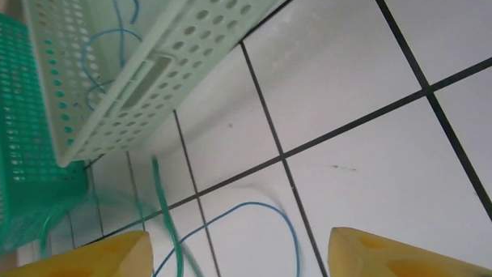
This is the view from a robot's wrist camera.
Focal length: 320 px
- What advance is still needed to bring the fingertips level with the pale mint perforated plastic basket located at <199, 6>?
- approximately 14.1 centimetres
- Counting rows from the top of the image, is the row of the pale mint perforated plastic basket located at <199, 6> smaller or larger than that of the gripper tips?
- smaller
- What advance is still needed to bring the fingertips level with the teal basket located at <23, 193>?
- approximately 22.1 centimetres
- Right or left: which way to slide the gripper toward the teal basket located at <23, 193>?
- left
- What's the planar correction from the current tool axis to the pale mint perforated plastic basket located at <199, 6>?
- 2.3 centimetres left, 5.2 centimetres up
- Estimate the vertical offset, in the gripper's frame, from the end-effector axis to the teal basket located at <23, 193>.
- 15.5 centimetres down
